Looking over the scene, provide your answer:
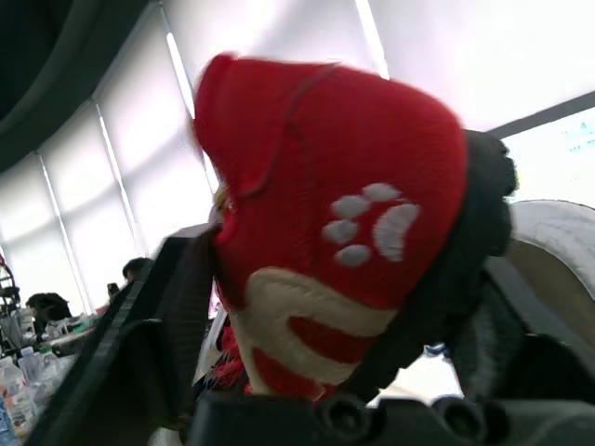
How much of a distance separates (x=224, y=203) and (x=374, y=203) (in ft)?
0.119

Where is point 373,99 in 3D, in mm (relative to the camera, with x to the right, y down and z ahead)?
(16, -25, 73)

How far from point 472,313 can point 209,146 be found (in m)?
0.069

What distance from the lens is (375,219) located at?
7.5 cm

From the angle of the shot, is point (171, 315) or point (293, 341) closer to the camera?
point (171, 315)

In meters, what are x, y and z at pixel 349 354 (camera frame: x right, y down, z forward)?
(0.014, 0.033, 0.092)

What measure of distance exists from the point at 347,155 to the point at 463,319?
0.045 meters

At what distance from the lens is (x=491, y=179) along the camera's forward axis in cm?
7.4

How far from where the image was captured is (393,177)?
2.88 inches

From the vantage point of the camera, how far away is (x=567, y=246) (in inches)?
7.34

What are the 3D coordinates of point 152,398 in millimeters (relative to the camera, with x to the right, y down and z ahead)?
(-27, 33, 69)

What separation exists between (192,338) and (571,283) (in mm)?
190

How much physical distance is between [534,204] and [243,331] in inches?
7.98

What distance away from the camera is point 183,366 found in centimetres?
7.2

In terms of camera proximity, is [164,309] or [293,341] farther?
[293,341]

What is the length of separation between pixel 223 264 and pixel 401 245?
0.143 feet

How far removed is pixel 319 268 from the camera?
0.081 metres

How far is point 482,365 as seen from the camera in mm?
75

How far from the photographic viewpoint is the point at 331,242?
7.8 cm

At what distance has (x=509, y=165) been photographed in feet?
0.245
